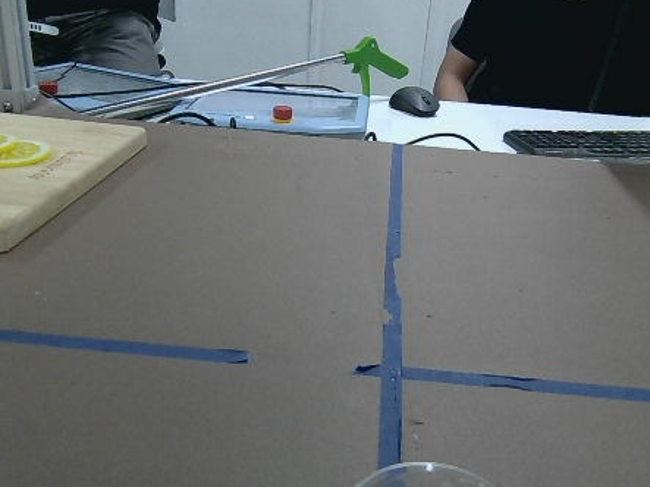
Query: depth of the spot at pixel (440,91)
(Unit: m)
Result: 1.680
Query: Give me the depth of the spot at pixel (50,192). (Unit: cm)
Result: 47.7
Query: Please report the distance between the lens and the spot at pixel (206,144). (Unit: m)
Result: 0.654
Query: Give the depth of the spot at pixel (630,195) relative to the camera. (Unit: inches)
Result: 23.6
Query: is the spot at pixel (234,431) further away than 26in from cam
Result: No
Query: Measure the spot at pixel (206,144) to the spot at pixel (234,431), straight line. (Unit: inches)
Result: 16.2
